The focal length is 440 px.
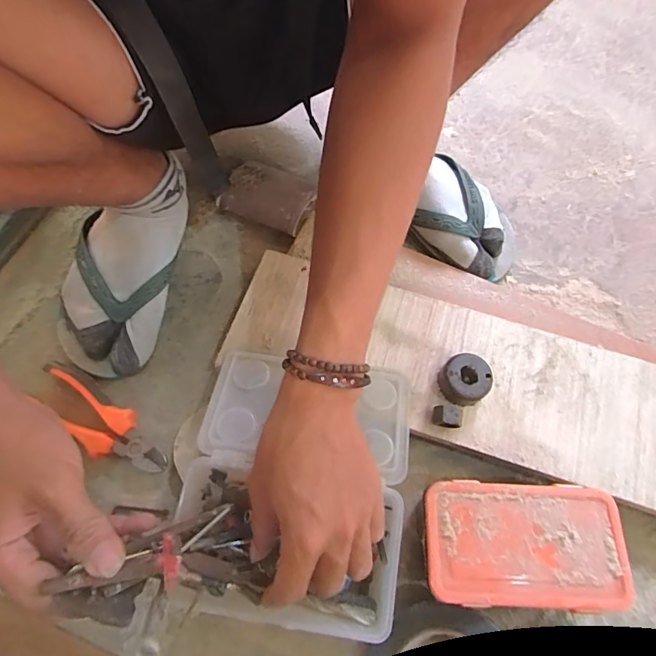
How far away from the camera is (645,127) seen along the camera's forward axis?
57.7 centimetres

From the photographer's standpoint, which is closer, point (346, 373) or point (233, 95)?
point (346, 373)

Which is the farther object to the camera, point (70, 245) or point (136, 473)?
point (70, 245)

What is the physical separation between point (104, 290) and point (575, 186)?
1.766 feet

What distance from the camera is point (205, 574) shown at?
293mm

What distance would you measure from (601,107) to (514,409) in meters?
0.466

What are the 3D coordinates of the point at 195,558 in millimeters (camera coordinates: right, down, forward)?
(-89, 155, 296)

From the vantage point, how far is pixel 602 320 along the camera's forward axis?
1.488 feet

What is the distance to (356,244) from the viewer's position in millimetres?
262

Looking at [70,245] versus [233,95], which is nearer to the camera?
[233,95]

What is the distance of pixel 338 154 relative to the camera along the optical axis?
0.927 ft

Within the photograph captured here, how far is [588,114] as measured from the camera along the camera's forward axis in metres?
0.582

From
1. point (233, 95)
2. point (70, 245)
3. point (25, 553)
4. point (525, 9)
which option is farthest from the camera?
point (70, 245)

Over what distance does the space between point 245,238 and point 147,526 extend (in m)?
0.307

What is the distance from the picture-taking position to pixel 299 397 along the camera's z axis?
267 millimetres

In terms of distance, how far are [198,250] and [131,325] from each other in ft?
0.391

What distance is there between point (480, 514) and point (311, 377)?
0.562 ft

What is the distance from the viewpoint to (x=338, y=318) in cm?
26.2

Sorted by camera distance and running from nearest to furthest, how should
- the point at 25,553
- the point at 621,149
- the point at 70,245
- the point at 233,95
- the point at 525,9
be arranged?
the point at 25,553
the point at 525,9
the point at 233,95
the point at 70,245
the point at 621,149

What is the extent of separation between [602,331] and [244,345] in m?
0.344

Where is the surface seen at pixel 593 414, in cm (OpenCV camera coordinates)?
(22.9, 7.4, 37.9)

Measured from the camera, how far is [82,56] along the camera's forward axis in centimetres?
24.6

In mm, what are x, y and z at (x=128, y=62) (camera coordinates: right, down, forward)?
(-126, -167, 278)
